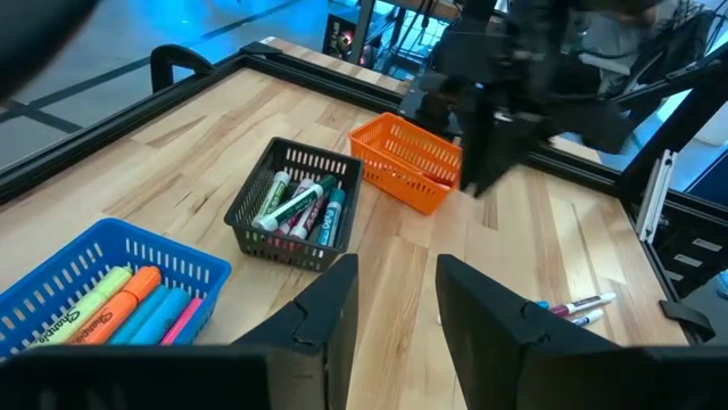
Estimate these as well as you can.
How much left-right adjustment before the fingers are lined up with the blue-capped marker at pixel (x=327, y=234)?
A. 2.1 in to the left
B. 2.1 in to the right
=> A. 2.1 in to the left
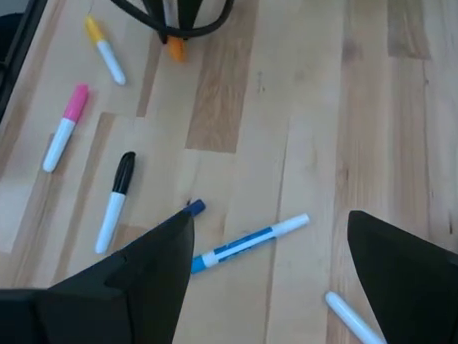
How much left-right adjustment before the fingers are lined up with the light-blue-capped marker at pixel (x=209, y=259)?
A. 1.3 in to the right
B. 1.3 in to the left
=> B. 1.3 in to the left
